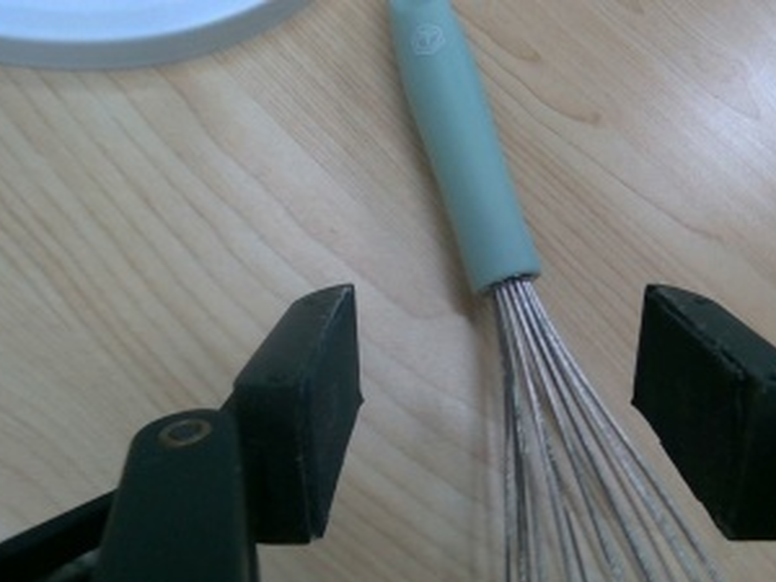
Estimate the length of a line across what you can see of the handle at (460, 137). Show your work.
Actual size ≈ 2.4 cm
Opposite edges: (425, 150), (496, 126)
Apparent size = √((496 − 425)² + (150 − 126)²) = 75 px
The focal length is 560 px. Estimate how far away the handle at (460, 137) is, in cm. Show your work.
Depth = focal length × actual size / apparent size = 560 × 2.4 / 75 = 17.9 cm
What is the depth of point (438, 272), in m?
0.18
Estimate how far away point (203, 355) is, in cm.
16.1
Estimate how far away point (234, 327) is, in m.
0.17
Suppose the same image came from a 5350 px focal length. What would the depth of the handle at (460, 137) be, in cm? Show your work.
Depth = focal length × actual size / apparent size = 5350 × 2.4 / 75 = 171.2 cm
